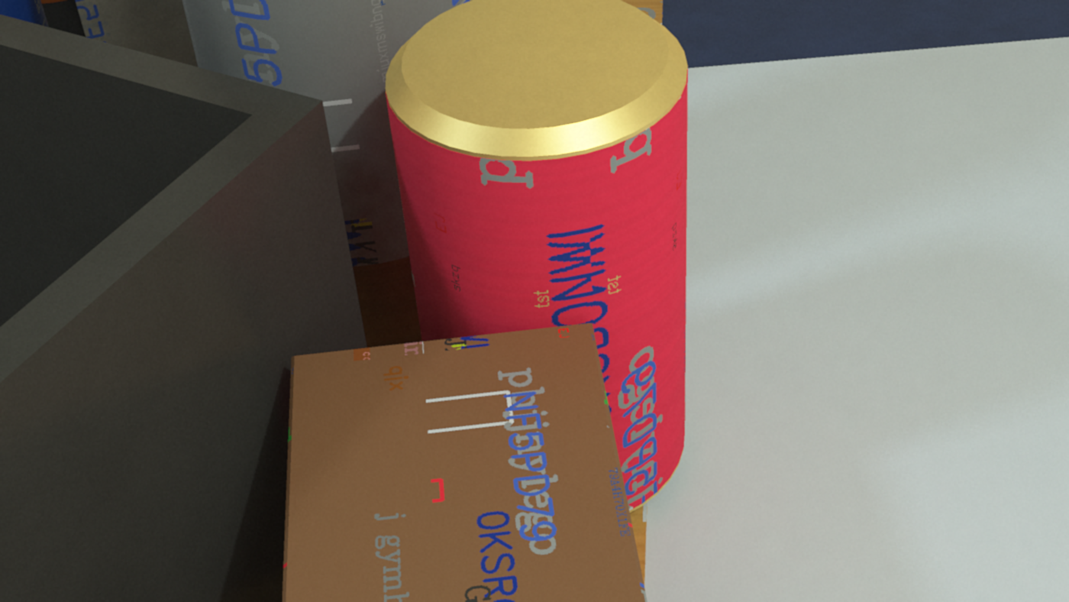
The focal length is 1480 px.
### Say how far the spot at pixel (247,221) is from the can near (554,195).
63 mm

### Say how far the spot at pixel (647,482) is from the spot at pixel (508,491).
89 mm

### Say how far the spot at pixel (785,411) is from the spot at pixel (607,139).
136 mm

